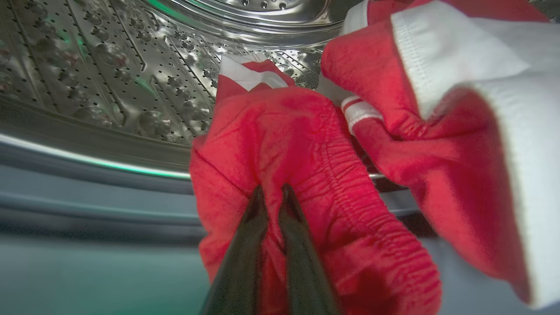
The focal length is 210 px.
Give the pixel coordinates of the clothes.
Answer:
(306, 145)

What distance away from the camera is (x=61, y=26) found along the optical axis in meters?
0.193

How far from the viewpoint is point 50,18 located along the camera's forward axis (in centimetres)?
18.8
